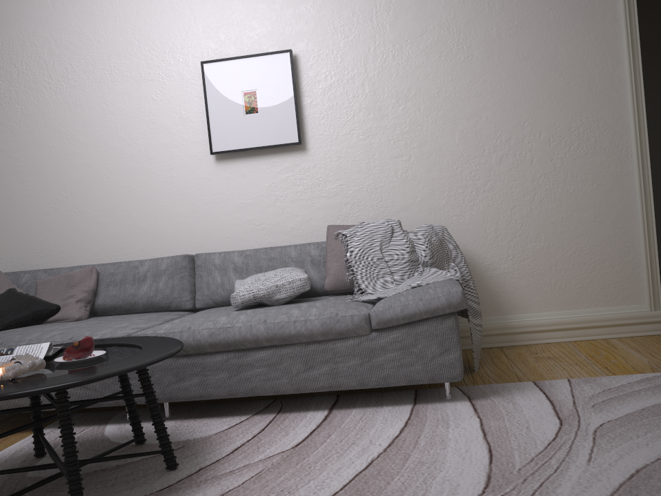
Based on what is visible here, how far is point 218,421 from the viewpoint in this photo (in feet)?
8.90

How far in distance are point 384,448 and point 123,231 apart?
8.34ft

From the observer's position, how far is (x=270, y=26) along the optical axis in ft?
12.5

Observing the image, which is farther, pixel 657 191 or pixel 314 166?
pixel 657 191

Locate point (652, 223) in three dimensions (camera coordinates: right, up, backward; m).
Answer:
(1.87, 0.14, -3.48)

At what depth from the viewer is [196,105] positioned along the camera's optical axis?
3.90 metres

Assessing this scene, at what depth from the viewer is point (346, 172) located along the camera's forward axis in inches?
148

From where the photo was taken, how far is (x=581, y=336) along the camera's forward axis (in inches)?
140

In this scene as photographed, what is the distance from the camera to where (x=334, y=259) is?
330 centimetres

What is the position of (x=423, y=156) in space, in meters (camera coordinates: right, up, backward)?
(0.56, 0.55, -3.68)

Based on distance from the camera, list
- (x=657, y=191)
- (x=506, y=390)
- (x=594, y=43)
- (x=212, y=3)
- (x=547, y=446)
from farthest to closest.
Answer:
(x=657, y=191) > (x=212, y=3) > (x=594, y=43) > (x=506, y=390) > (x=547, y=446)

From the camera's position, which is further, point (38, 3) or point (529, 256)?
point (38, 3)

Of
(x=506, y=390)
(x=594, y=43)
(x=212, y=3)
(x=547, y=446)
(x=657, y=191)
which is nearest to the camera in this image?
(x=547, y=446)

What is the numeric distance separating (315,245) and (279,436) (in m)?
1.34

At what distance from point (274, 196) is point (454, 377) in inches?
69.7

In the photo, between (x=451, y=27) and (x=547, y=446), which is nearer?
(x=547, y=446)

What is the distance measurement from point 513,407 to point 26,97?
3.57 m

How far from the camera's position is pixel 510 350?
352cm

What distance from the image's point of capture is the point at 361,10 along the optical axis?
12.2ft

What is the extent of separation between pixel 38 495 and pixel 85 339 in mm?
533

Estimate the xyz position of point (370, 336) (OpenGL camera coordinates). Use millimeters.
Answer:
(174, -379, -2619)

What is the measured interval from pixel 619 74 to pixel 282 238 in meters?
2.22

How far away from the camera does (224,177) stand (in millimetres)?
3890
